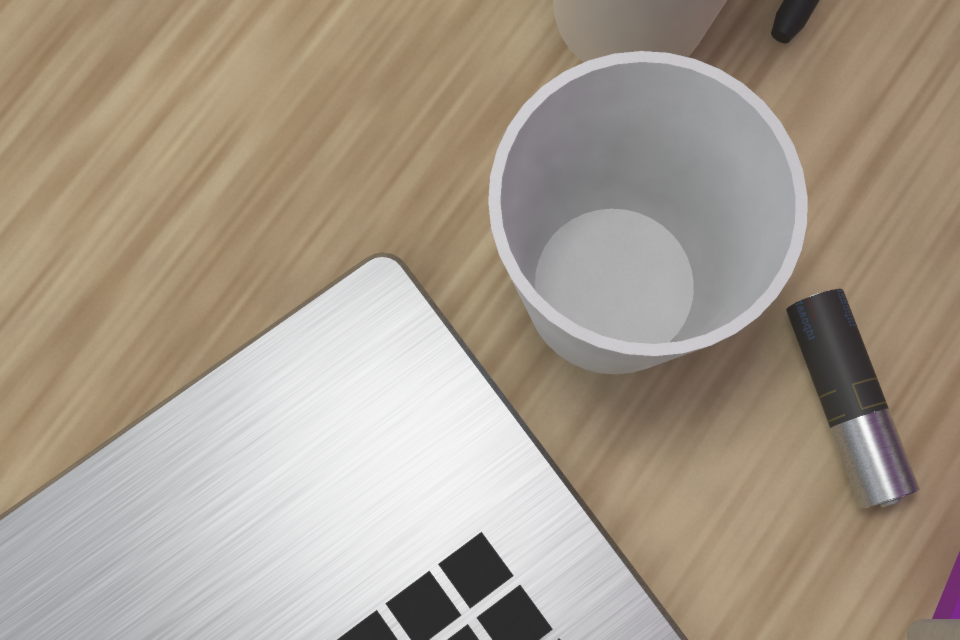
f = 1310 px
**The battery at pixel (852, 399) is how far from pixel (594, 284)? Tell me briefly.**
It's about 8.6 centimetres.

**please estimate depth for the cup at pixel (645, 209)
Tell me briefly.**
Depth: 41.3 centimetres.

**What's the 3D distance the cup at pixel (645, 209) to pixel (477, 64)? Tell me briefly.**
Close to 7.5 centimetres.

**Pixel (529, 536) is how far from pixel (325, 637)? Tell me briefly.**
I get 6.6 centimetres.

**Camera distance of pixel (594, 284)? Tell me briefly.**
Close to 41.2 centimetres.

